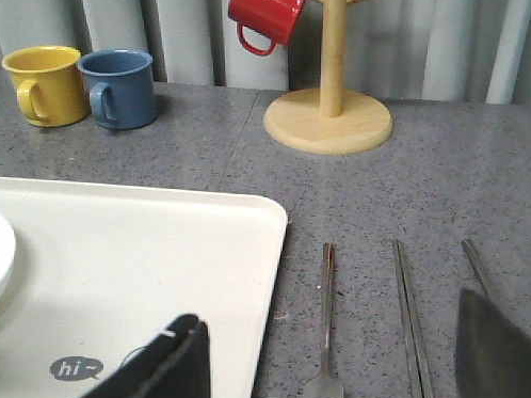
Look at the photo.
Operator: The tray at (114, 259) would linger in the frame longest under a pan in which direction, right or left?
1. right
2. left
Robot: 2. left
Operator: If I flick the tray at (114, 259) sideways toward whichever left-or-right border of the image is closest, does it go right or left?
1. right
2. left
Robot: 2. left
